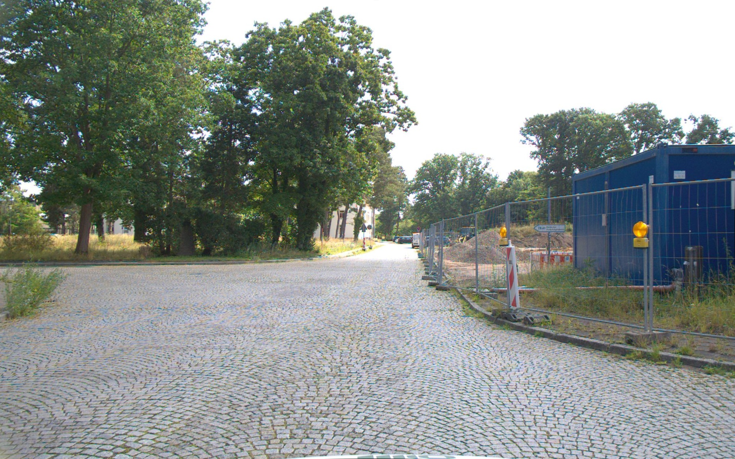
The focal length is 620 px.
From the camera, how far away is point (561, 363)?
7.70 metres

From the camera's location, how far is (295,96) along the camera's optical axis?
141ft

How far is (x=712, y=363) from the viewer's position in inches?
279

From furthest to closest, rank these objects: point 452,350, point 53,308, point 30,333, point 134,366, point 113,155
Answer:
point 113,155 > point 53,308 > point 30,333 > point 452,350 > point 134,366

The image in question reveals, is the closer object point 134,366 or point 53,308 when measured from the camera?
point 134,366

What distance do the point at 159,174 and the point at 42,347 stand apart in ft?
107

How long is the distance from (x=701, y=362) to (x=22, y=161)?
3510cm

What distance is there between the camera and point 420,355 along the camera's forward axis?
27.0 feet

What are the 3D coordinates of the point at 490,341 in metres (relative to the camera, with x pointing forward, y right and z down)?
(9.39, 1.78, 1.67)

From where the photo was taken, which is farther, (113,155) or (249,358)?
(113,155)

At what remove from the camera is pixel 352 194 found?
162 feet

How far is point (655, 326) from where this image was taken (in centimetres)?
983

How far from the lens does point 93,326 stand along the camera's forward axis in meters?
11.0

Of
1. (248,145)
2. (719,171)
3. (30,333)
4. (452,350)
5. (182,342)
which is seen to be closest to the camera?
(452,350)

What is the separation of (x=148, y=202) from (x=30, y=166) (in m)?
6.92

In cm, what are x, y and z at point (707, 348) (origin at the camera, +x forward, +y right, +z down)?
(790, 427, 149)

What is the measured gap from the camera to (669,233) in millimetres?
11742

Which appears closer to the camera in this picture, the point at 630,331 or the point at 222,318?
the point at 630,331

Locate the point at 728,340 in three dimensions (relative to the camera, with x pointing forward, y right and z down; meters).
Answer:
(8.31, 4.78, 1.47)

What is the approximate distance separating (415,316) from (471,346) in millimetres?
3463

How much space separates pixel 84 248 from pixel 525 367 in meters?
34.5

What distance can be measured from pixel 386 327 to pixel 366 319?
1058 millimetres

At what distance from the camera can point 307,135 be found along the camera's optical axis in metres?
41.1
